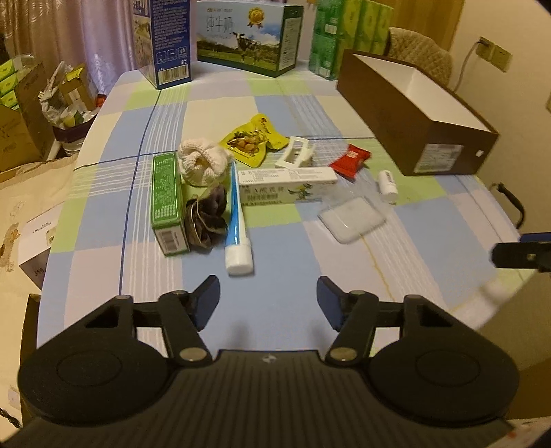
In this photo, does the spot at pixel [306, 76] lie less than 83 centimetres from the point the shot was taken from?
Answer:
yes
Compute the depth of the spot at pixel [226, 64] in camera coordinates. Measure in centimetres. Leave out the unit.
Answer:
61.2
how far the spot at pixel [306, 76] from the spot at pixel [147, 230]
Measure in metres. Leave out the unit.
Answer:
0.579
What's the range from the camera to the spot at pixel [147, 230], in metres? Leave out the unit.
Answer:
0.286
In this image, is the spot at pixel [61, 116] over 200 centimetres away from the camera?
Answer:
no
